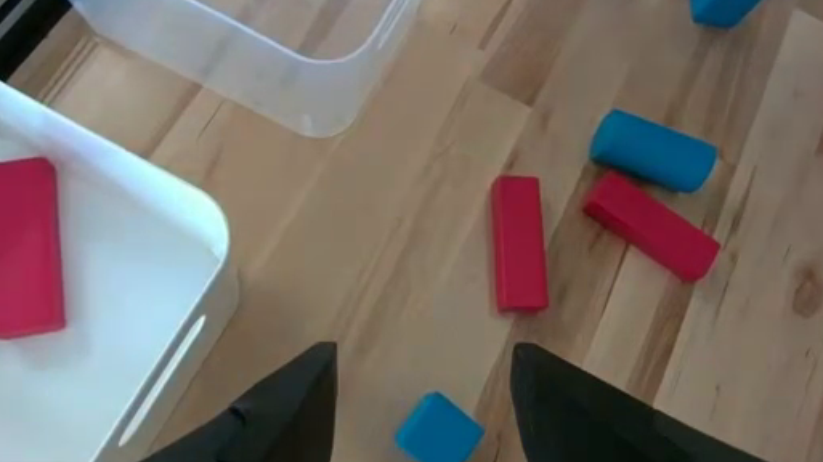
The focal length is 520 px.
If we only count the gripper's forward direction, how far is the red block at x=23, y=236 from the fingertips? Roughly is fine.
Roughly 15 cm.
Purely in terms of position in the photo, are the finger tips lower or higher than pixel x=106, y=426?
In the photo, the finger tips appear higher than pixel x=106, y=426.
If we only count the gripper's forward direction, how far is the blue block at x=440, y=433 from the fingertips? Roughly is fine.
Roughly 11 cm.
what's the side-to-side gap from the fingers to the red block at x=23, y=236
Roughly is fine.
About 19 cm left, I think.
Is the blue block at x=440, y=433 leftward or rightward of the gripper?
Right for the blue block at x=440, y=433.
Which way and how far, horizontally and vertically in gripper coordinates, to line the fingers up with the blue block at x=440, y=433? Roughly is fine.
Shift 1 cm right and 9 cm down.
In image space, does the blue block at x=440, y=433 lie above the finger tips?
No.
